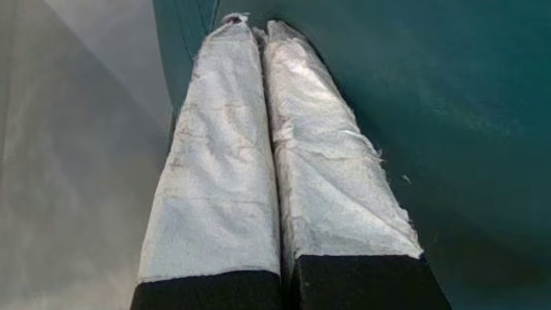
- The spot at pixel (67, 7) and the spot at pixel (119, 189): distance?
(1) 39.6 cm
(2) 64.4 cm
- 1
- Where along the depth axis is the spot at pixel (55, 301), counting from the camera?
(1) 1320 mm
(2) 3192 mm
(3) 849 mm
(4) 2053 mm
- 3
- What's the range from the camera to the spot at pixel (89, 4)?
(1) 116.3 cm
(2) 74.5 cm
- 1
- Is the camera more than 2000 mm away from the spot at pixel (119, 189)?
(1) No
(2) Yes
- 1
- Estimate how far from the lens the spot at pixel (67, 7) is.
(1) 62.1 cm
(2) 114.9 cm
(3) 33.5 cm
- 2
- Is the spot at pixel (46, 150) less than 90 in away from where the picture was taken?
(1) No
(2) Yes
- 2
